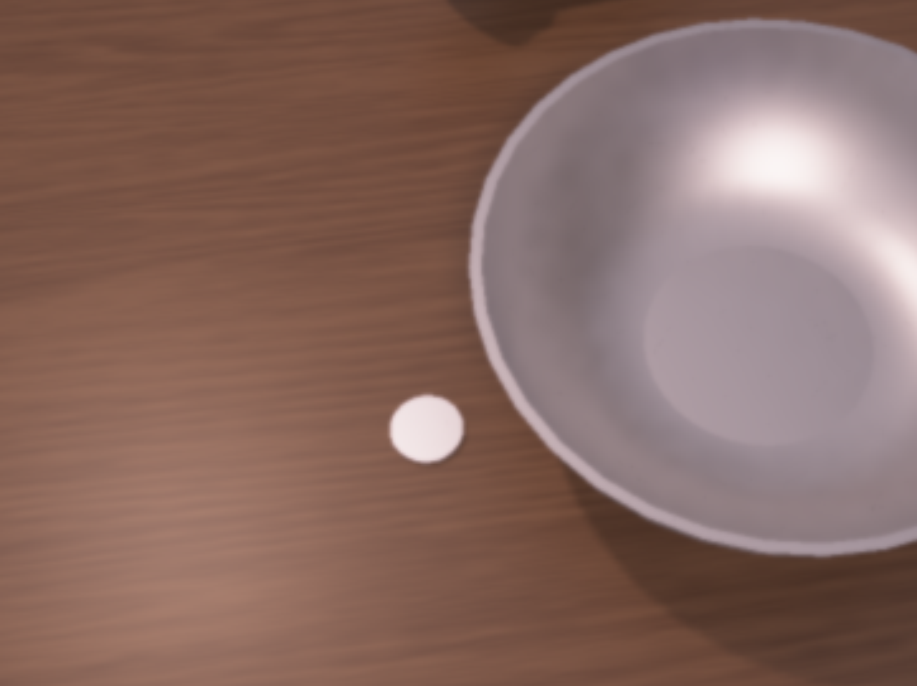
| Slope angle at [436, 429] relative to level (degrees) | 0 degrees |
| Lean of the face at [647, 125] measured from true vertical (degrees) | 38 degrees |
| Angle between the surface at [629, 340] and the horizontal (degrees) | 5 degrees |
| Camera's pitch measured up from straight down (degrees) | 30 degrees |
